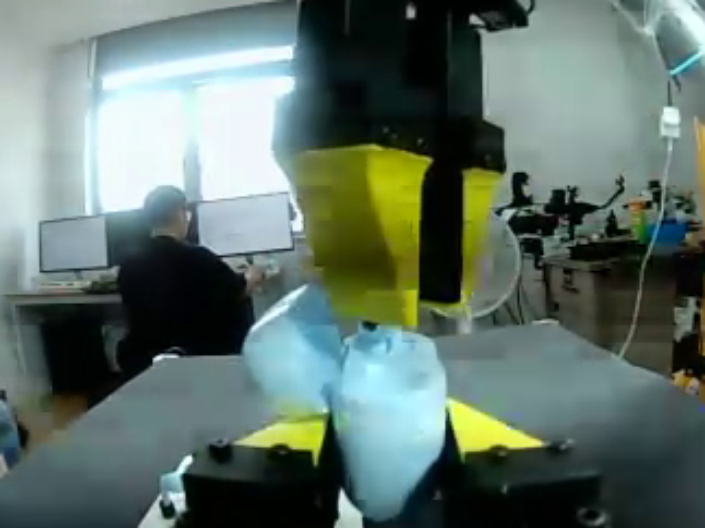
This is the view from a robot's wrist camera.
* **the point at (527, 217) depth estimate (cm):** 175
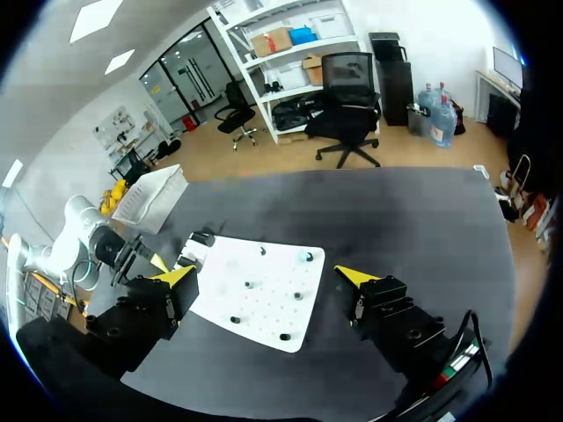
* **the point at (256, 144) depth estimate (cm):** 225
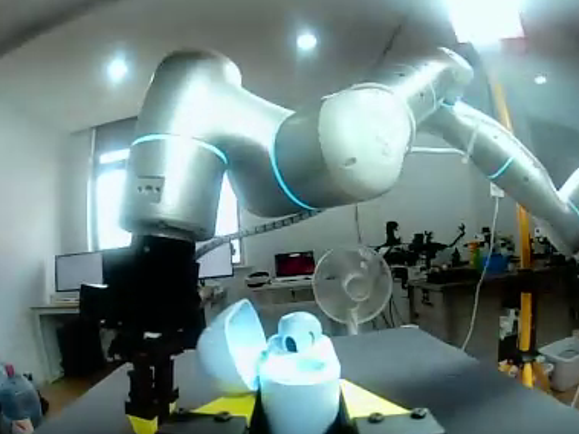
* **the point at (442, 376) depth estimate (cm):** 40
